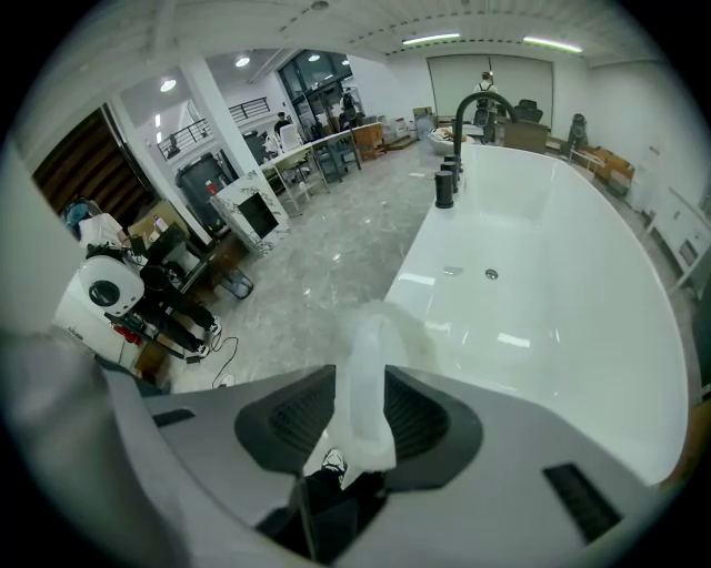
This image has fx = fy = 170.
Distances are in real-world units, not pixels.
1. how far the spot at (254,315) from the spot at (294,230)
112.3 cm
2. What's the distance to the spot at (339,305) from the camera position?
98.1 cm
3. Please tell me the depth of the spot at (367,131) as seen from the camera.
277.9 cm
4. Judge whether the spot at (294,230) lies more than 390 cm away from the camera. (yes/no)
no
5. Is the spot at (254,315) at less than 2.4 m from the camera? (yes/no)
yes
